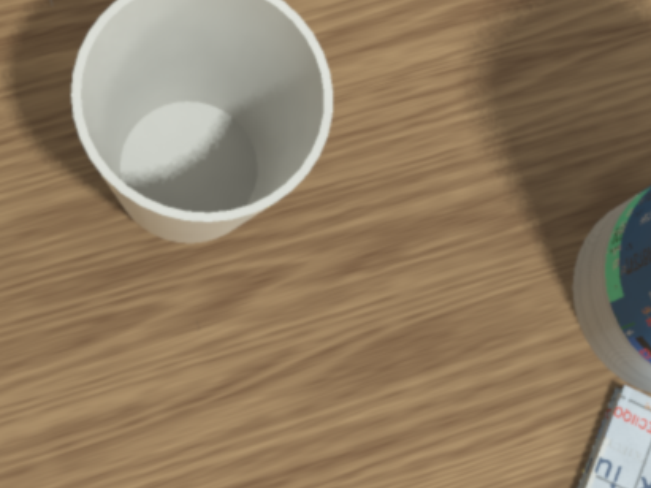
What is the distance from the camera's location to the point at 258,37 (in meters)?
0.499

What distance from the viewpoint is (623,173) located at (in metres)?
0.592

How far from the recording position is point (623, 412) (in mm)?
560

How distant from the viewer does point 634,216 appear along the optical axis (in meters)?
0.522

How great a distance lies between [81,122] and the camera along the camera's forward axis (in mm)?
456

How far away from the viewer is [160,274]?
554mm

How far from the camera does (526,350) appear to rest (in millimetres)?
570

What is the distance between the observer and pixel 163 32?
0.502 m

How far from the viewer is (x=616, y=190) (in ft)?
1.937
